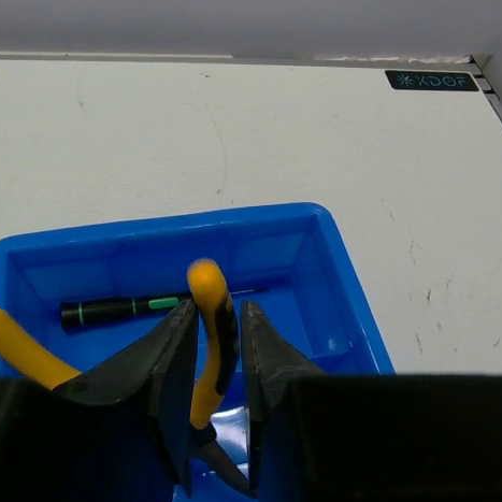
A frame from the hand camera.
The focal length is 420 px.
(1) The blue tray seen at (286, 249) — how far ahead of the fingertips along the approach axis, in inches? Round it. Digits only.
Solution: 4
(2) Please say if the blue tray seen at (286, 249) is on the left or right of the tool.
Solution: right
